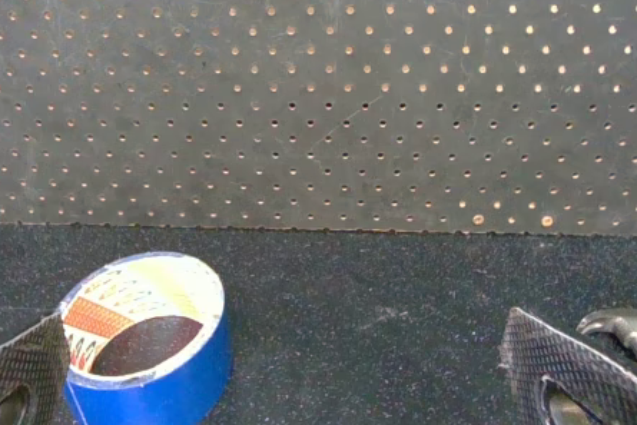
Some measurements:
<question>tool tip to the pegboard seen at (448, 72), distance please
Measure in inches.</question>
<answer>10.0 in</answer>
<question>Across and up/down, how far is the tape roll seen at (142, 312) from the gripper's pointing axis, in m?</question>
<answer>0.093 m to the left / 0.143 m down</answer>
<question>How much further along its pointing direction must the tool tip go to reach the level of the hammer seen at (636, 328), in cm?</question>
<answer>12.2 cm</answer>
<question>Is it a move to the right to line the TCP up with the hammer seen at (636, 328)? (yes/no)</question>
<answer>yes</answer>
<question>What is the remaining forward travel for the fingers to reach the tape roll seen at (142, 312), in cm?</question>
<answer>14.4 cm</answer>
